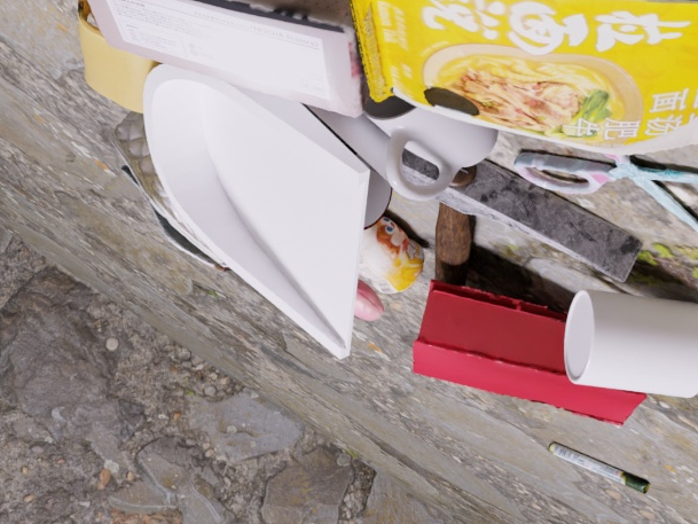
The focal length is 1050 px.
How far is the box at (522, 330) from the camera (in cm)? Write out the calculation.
Opposite edges: (415, 339), (645, 397)
Physical span ≈ 24.4 cm
Span in pixels = √((645 − 415)² + (397 − 339)²) = 237 px
Distance from the camera = focal length × physical span ÷ span in pixels = 1050 × 24.4 ÷ 237 = 108.1 cm
